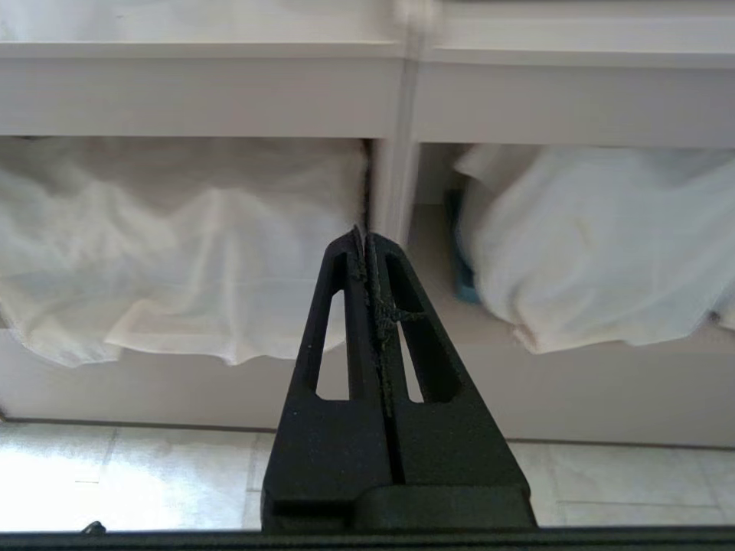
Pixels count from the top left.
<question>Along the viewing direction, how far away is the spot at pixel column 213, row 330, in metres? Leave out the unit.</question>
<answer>0.797</answer>
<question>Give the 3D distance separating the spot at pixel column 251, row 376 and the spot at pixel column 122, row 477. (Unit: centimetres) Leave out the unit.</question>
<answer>41.9</answer>
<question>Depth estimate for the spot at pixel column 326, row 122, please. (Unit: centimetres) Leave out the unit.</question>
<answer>50.6</answer>
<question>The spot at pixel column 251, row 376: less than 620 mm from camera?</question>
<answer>No.</answer>
